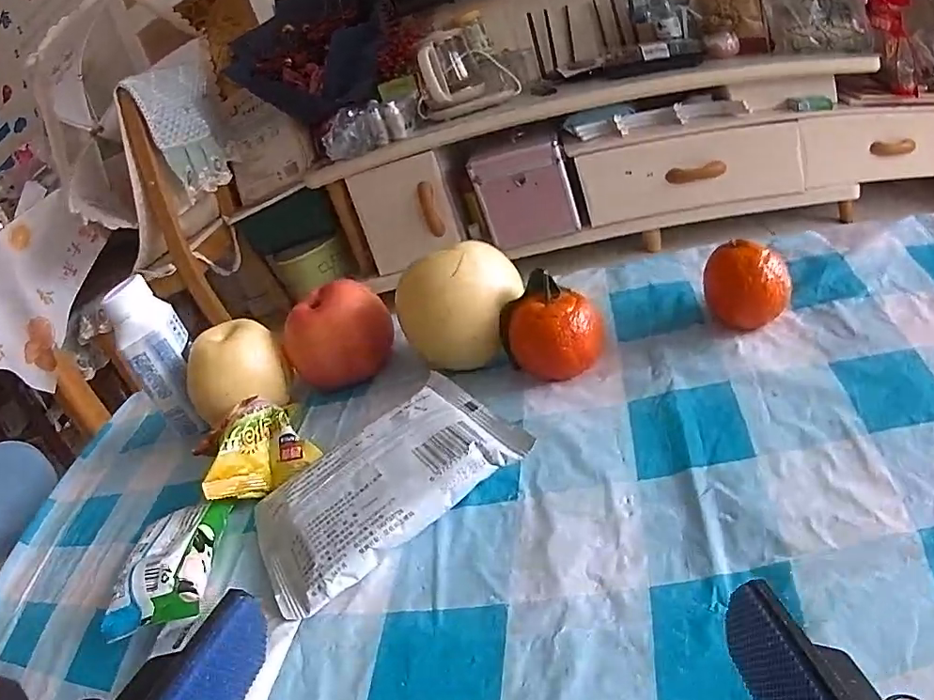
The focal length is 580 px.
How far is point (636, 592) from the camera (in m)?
0.21
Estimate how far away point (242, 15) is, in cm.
122.2
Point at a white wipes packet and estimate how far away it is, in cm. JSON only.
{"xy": [380, 489], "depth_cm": 26.7}
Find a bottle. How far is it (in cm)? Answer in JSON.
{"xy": [150, 332], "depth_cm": 36.1}
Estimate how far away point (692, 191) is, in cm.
119.9
